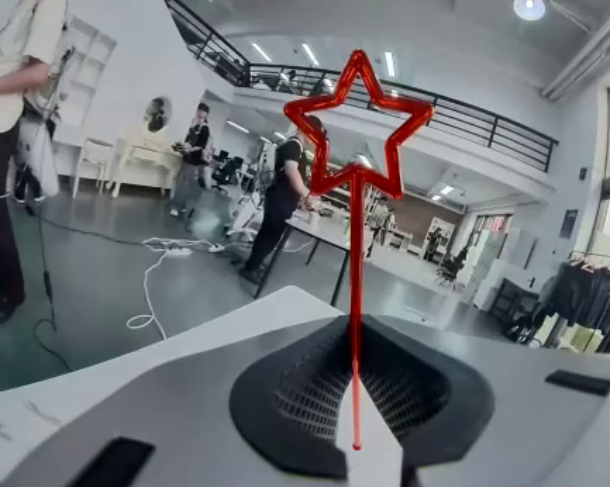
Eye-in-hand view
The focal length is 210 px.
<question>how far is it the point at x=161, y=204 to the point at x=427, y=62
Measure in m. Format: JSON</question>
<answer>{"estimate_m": 5.97}</answer>
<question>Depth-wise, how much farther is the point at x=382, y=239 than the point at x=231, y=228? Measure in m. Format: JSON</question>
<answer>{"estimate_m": 2.17}</answer>
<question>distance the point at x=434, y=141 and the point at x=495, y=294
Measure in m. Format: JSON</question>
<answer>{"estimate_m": 3.03}</answer>
